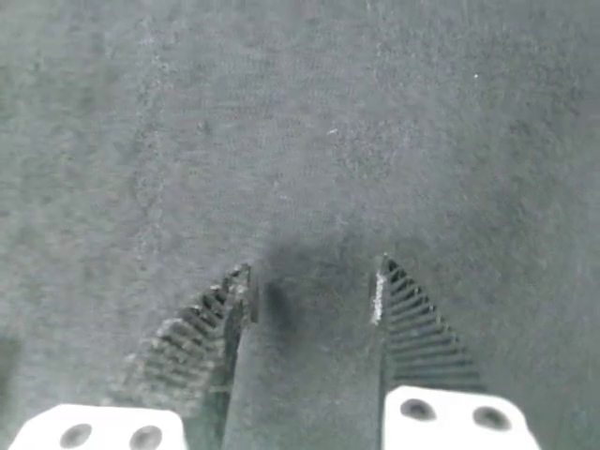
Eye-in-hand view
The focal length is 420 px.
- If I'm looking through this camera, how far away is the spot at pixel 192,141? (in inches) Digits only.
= 5.2
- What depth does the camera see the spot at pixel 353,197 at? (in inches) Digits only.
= 5.4
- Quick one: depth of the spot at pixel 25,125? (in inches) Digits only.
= 5.1
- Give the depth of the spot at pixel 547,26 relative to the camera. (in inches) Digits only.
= 5.5
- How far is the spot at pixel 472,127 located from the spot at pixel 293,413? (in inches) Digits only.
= 4.3
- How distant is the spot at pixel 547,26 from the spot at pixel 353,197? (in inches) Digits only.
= 3.3
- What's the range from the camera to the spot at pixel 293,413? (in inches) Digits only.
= 5.4
